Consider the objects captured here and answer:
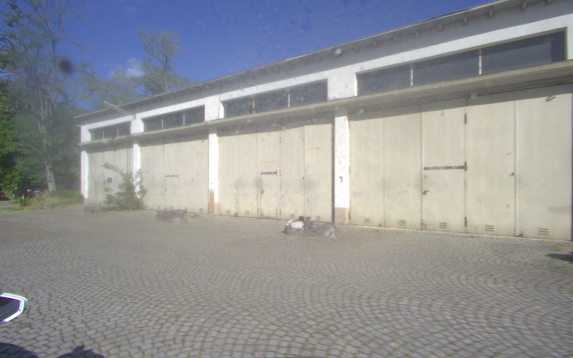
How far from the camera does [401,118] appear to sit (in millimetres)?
8742

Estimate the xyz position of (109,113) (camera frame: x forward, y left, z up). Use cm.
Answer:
(1771, 1076, 412)

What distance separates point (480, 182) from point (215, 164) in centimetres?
970

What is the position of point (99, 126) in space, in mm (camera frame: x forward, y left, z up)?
(18392, 11774, 3467)

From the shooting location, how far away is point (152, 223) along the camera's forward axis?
10.6 metres

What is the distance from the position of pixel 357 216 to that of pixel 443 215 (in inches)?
96.0

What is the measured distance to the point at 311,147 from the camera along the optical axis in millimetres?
10363

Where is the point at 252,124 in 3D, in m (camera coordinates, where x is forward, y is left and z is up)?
(11.91, 1.39, 2.35)

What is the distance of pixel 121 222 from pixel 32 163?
35.7 m

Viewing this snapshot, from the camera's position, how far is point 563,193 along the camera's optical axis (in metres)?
6.83

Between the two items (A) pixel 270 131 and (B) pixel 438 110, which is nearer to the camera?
(B) pixel 438 110

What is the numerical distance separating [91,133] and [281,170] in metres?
15.3

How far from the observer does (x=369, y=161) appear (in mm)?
9273

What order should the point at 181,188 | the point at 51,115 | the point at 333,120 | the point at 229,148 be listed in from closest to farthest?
1. the point at 333,120
2. the point at 229,148
3. the point at 181,188
4. the point at 51,115

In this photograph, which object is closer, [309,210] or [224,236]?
[224,236]

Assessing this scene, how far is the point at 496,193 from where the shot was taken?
753 cm

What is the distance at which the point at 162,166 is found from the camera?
1504 cm

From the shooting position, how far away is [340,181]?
9.71 meters

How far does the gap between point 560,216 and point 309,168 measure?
6744 millimetres

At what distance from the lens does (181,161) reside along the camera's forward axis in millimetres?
14302

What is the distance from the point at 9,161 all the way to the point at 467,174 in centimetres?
4685

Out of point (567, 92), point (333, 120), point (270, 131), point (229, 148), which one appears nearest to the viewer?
point (567, 92)
